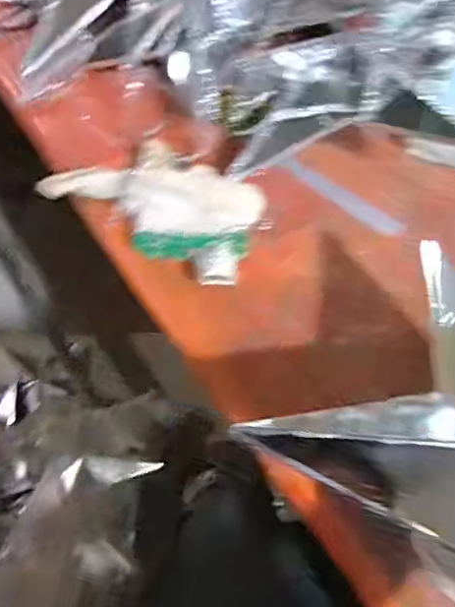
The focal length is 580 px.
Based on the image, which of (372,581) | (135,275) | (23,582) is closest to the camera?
(372,581)

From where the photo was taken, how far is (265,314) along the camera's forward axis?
0.382 metres

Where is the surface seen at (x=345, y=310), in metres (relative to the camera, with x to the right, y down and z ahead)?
(0.077, 0.005, 0.387)

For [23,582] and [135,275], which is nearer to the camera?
[135,275]

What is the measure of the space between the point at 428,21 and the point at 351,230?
172mm

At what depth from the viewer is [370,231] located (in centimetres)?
43.2

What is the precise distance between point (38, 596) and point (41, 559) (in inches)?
1.66

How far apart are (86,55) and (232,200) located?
0.710 ft

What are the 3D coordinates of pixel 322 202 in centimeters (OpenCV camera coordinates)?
(7.2, -7.7, 44.8)

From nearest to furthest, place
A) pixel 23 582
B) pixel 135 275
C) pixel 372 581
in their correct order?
pixel 372 581 < pixel 135 275 < pixel 23 582

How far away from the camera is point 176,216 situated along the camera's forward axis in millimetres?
392

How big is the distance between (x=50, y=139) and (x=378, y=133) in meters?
0.278

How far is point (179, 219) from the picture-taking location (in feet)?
1.284

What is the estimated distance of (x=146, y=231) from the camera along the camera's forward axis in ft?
1.287

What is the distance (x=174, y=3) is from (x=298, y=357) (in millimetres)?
330

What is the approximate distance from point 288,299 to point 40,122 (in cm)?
25.9

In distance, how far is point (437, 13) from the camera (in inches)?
17.62

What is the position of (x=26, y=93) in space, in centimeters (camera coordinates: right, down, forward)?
(-17.2, -17.8, 48.7)

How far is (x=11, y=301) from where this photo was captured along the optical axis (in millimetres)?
1247

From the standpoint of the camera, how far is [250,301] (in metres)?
0.388

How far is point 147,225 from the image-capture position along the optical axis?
39.2cm
